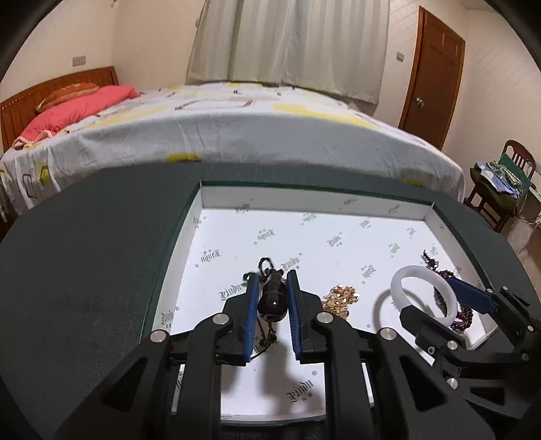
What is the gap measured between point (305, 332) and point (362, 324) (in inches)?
3.86

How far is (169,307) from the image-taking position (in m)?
0.127

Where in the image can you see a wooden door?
(433, 74)

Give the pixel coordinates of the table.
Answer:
[84,237]

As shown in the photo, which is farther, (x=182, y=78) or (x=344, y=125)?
(x=182, y=78)

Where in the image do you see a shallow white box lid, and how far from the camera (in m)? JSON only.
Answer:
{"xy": [338, 200], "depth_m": 0.236}

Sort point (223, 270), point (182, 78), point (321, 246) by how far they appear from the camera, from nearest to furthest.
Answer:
point (223, 270) < point (321, 246) < point (182, 78)

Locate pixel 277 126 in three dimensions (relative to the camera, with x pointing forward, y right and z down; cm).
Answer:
(38.2, 0.8, -20.3)

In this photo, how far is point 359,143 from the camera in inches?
15.77

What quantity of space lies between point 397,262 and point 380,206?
0.270 ft

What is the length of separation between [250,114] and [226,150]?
3.52 inches

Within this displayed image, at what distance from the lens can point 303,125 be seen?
0.383 metres

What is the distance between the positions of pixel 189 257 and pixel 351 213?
0.193 meters

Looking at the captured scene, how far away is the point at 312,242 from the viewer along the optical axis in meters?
0.206

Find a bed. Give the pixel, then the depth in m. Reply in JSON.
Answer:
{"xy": [236, 128], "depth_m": 0.378}

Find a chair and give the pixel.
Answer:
[507, 202]

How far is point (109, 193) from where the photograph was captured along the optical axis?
261mm

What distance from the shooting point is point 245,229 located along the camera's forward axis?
210mm

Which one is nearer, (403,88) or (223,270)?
(223,270)

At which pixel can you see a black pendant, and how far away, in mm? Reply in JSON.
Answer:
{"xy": [274, 297], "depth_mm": 112}

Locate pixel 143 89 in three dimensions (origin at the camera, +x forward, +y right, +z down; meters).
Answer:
(1.299, -1.186, -1.262)

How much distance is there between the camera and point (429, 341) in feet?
0.261

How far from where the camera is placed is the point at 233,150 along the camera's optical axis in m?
0.392
